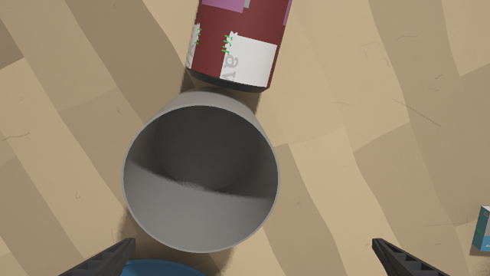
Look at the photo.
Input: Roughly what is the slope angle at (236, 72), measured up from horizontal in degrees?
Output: 6°
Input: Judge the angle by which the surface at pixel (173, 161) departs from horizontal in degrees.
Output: 0°
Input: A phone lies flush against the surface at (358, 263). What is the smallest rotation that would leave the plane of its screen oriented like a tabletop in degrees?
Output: 0°
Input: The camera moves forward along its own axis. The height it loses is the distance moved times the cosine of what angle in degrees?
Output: 15°
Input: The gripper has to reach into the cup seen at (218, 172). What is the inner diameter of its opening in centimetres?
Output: 7.7 centimetres
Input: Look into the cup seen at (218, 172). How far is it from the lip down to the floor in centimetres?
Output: 7.9 centimetres
